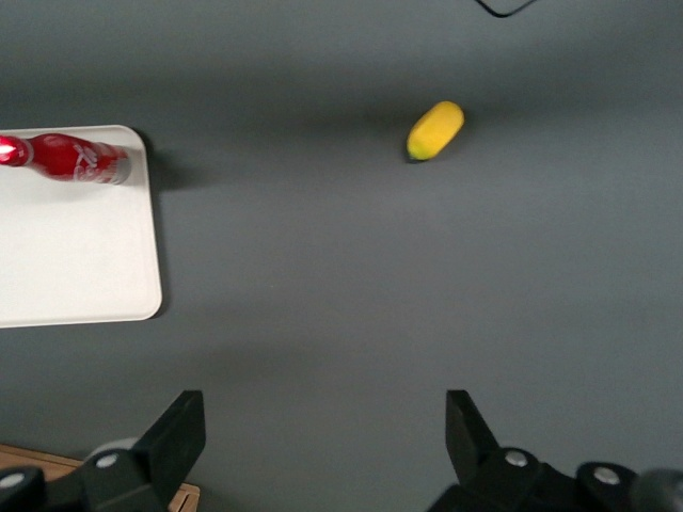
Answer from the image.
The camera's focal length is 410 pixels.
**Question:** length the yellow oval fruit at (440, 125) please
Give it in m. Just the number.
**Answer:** 0.087

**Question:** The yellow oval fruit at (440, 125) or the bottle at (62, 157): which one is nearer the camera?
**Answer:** bottle

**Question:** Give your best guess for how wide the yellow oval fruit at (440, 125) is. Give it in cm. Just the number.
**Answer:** 4.6

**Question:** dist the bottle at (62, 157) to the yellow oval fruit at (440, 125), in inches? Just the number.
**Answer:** 16.9

